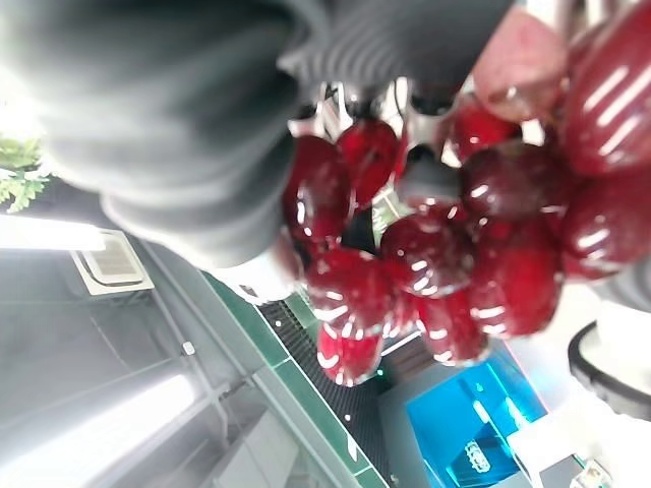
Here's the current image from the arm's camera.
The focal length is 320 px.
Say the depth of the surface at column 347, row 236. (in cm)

12.8 cm

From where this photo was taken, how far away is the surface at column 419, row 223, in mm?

109 mm

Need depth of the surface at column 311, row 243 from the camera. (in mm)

106 mm

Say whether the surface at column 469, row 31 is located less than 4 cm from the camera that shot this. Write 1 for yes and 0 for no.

0

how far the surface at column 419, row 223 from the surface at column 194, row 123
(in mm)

81 mm

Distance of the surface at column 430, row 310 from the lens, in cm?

12.2 cm

